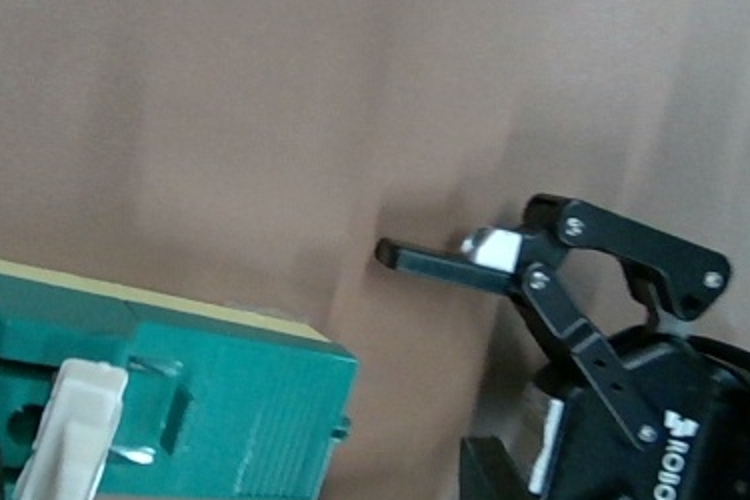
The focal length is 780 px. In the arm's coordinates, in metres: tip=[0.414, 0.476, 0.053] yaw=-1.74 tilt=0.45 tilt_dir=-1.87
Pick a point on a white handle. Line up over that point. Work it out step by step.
White handle: at (65, 479)
Spot straight below the gripper: (194, 405)
Offset right in the picture ≈ -0.037 m
Offset up in the picture ≈ 0.008 m (measured in the arm's xy plane; from this camera angle, the point appears below the landing spot)
Picture right, in the arm's axes = (cos(yaw), sin(yaw)) = (cos(-1.74), sin(-1.74)) = (-0.168, -0.986)
Picture up, in the arm's axes = (-sin(yaw), cos(yaw)) = (0.986, -0.168)
Move = offset right × picture right + offset up × picture up = -0.037 × (-0.168, -0.986) + 0.008 × (0.986, -0.168) = (0.014, 0.035) m
Goal = tip + move = (0.414, 0.476) + (0.014, 0.035) = (0.428, 0.511) m
Distance to move = √(0.014² + 0.035²) = 0.038 m
Lined up before moving (within 0.02 m)? 0.038 ≥ 0.02, so no
